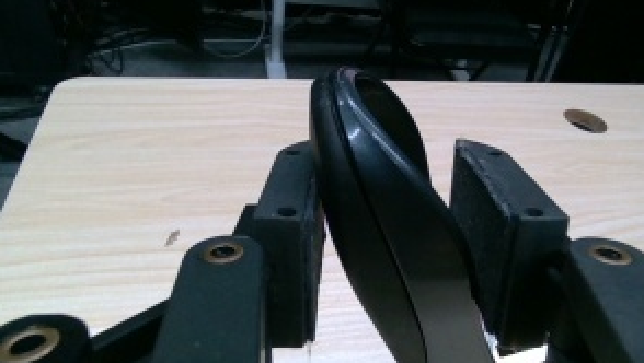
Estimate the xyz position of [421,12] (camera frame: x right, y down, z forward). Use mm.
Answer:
(275, -467, 1288)

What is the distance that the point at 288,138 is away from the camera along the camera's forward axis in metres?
0.434

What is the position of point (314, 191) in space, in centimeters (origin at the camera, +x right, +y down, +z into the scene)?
(-0.1, 0.2, 9.1)

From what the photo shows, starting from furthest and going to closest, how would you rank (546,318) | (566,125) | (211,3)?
1. (211,3)
2. (566,125)
3. (546,318)

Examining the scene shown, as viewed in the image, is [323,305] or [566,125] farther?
[566,125]

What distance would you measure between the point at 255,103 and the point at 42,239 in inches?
8.74

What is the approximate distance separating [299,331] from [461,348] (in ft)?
0.112

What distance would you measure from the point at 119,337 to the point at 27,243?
0.297m

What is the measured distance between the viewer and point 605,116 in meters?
0.535

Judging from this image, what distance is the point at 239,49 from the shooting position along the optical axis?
191.7 centimetres

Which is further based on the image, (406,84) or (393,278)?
(406,84)

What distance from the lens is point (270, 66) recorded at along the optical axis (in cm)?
178.2

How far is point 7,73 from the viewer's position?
142.0 centimetres

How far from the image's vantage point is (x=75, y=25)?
1.675 m

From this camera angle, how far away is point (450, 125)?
1.577 feet

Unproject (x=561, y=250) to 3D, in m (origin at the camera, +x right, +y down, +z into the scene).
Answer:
(0.040, 0.011, 0.076)

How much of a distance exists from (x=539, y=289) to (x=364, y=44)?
2103mm

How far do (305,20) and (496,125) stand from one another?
178.3 centimetres

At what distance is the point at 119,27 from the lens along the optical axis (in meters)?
1.877

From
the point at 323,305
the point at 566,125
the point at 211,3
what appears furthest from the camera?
the point at 211,3

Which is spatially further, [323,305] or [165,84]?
[165,84]

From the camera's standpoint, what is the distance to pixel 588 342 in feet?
0.201

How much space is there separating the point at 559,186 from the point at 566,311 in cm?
39.4
